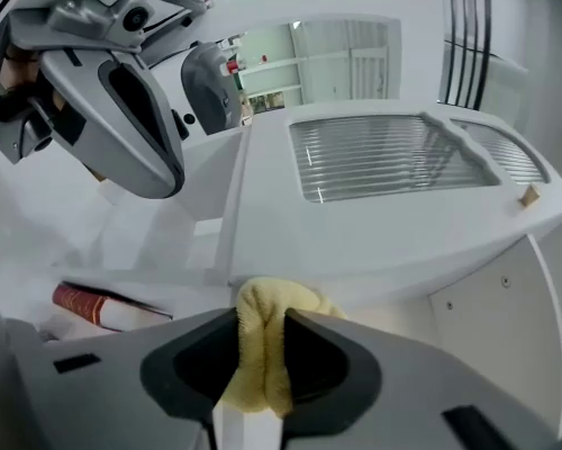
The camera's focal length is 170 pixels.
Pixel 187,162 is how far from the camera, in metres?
0.315 m or so.
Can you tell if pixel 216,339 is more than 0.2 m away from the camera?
no
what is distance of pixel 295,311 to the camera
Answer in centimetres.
The camera is 9.9 cm from pixel 295,311.
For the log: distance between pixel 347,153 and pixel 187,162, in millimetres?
Looks like 310 mm.
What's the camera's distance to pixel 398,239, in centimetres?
Approximately 10.7 cm.
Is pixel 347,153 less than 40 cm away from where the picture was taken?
yes
